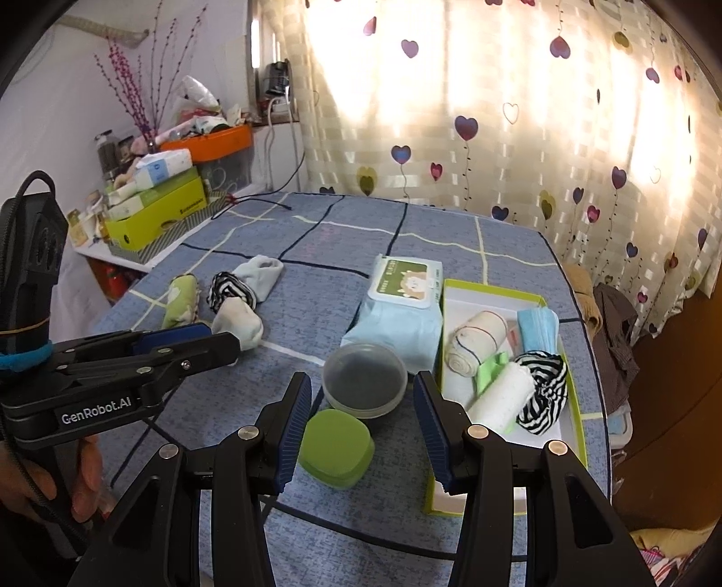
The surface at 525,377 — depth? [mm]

About 220 mm

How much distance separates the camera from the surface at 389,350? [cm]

About 23.9 cm

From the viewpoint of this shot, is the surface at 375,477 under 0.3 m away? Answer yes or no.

Yes

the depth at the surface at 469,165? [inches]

About 23.6 in

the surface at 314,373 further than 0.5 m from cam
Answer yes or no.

No

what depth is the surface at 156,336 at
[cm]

About 14.8 cm

